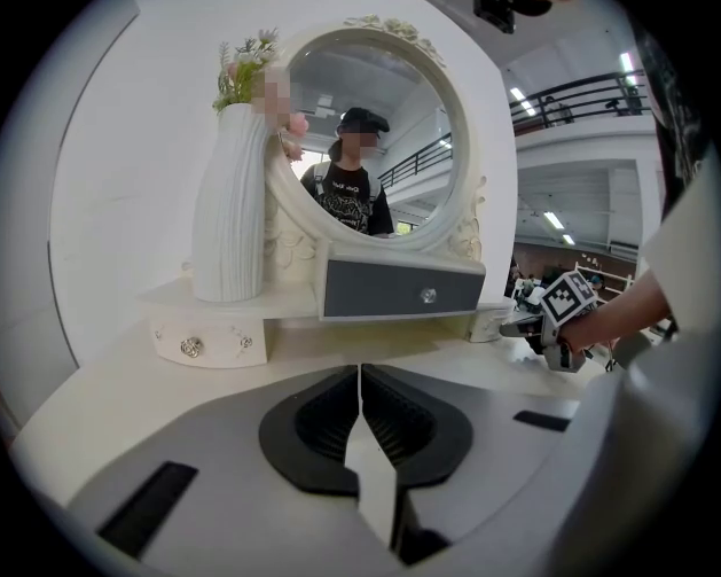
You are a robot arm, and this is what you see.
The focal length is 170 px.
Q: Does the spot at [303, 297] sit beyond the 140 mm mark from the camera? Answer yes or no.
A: Yes.
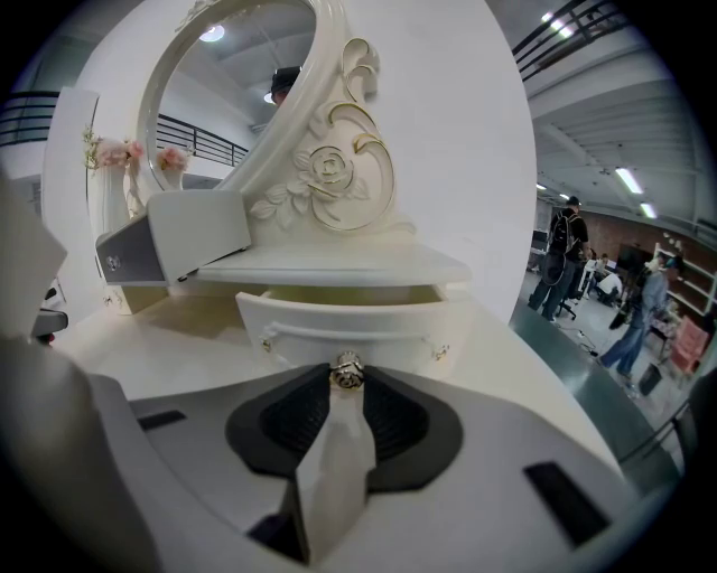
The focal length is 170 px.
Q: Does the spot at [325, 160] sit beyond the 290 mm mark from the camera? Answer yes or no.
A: No.
